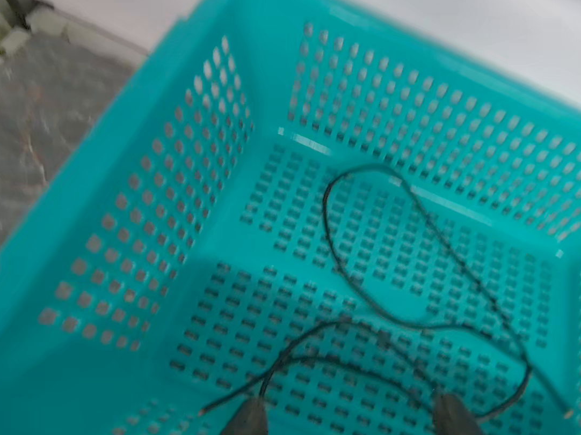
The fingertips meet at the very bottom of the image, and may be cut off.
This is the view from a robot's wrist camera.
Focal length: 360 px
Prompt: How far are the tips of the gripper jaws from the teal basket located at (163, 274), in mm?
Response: 163 millimetres

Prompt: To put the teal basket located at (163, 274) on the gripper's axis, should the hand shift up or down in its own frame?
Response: down

